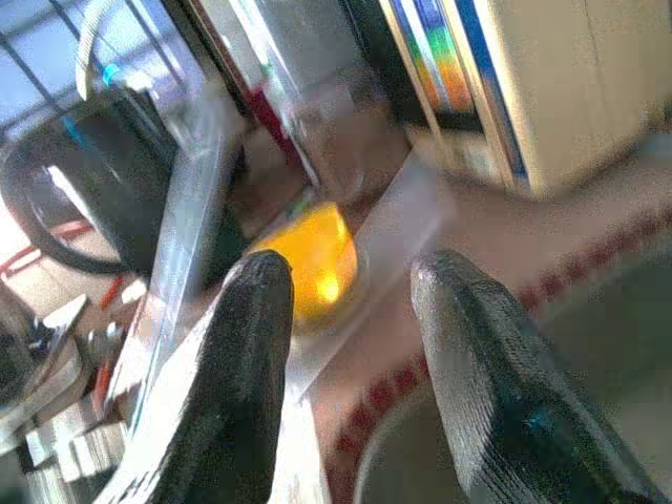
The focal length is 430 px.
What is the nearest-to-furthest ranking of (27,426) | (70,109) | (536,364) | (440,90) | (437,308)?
(536,364)
(437,308)
(440,90)
(70,109)
(27,426)

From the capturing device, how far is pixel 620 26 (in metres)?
0.288

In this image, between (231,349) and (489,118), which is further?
(489,118)

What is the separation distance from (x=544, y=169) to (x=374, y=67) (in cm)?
23.8

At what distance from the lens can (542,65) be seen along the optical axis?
0.281 meters

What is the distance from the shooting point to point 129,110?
490mm

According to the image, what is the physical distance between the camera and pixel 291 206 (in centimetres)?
63.3

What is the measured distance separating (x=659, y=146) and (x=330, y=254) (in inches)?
10.80

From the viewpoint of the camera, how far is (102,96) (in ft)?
1.566

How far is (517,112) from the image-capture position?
0.293 meters

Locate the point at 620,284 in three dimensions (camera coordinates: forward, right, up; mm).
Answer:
(280, 192, -25)

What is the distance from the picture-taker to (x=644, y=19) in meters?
0.296

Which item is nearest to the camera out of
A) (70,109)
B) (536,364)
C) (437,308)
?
(536,364)

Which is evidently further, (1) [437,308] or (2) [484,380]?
(1) [437,308]

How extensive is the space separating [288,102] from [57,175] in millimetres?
284

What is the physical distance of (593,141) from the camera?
0.310 m

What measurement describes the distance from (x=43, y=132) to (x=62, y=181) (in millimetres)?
56

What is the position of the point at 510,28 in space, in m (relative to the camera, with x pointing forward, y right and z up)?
(0.268, 0.114, 0.140)

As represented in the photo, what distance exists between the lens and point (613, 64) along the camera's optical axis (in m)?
0.295

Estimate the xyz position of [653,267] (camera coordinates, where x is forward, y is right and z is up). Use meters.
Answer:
(0.277, 0.212, -0.013)

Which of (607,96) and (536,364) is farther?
(607,96)

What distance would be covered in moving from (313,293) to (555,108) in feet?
0.728

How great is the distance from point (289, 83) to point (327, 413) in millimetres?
375
